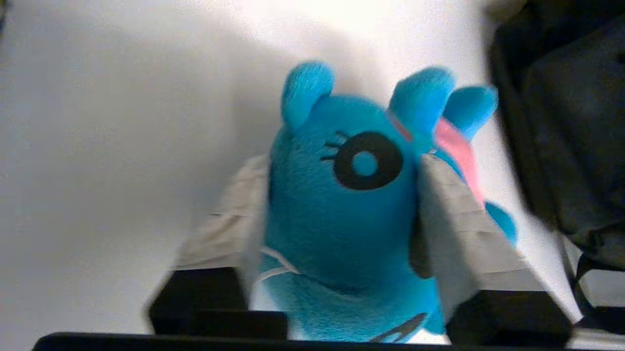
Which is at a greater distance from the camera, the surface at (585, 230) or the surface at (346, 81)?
the surface at (585, 230)

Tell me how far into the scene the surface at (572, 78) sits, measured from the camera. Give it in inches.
15.4 inches

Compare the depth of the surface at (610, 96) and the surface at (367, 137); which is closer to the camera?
the surface at (367, 137)

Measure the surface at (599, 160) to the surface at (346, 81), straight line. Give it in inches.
13.1 inches

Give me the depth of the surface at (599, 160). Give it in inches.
14.9 inches

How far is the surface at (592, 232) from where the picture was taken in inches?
15.5 inches

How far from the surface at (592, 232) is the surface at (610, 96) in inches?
6.5 inches

